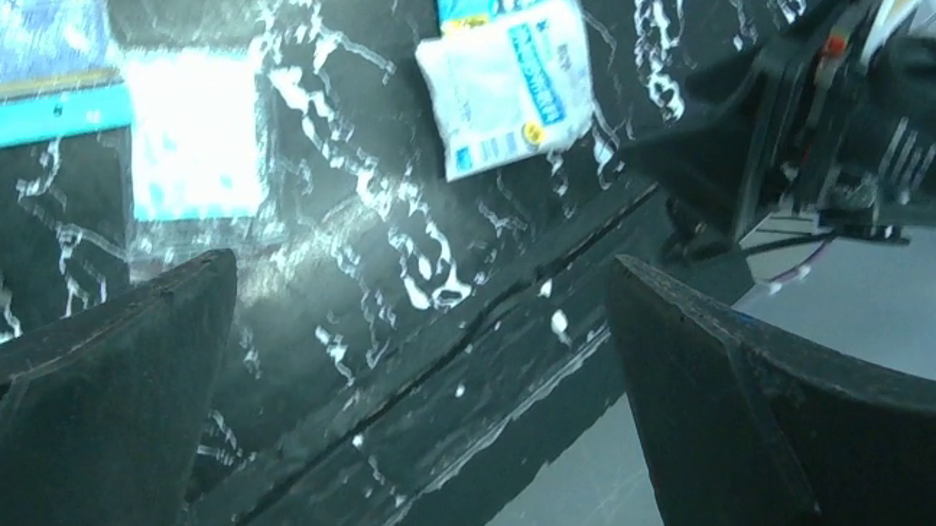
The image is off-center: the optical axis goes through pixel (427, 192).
**What move, in millimetres along the camera axes (x right, y down, z forward), would bring the gripper's fingertips exactly to the white packet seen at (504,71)?**
(52, -96, 254)

